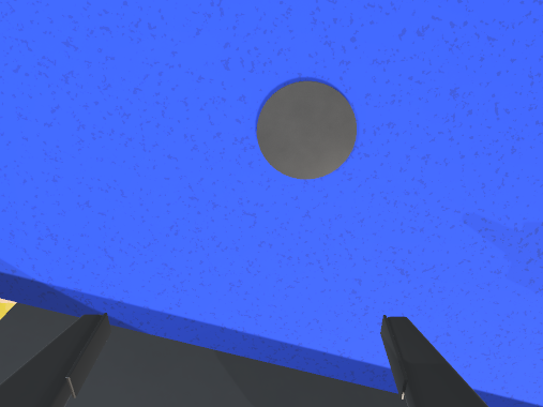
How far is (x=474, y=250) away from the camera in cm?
38.9

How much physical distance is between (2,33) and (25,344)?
52.9 centimetres

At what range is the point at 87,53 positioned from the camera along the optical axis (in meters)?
0.322

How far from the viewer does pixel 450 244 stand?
387 mm

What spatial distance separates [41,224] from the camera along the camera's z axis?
396 mm

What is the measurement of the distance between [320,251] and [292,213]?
0.174ft

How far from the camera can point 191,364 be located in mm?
702

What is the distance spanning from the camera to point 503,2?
0.950 feet

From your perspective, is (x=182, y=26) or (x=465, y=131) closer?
(x=182, y=26)

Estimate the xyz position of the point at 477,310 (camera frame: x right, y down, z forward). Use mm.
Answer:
(233, 120, 422)

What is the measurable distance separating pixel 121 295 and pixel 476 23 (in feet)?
1.441

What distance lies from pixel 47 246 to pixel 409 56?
40.3cm

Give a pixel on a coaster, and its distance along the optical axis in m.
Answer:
[306, 130], 0.338 m

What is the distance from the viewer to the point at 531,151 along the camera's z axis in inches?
13.42

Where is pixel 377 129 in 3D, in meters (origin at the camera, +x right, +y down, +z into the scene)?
(0.097, -0.068, 0.338)

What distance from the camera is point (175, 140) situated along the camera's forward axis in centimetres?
35.2
